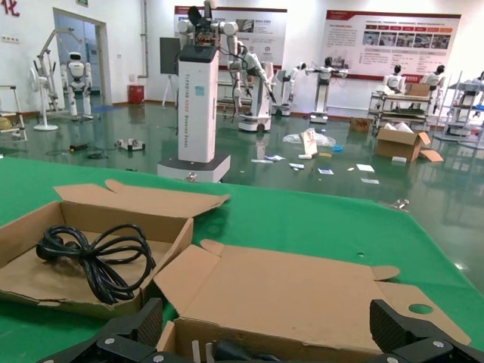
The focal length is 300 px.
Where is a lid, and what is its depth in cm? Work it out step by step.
Location: (150, 200)
Opposite edges: (55, 186), (215, 207)
Apparent size = sqrt((215 - 55)^2 + (207 - 186)^2) = 161 px
Physical size ≈ 31.4 cm
Distance from the camera = focal length * physical size / apparent size = 300 * 31.4 / 161 = 58.5 cm
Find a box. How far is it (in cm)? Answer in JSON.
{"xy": [91, 208], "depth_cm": 51.5}
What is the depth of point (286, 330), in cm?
28.8
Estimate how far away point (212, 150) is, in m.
2.799
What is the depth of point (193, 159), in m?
2.698
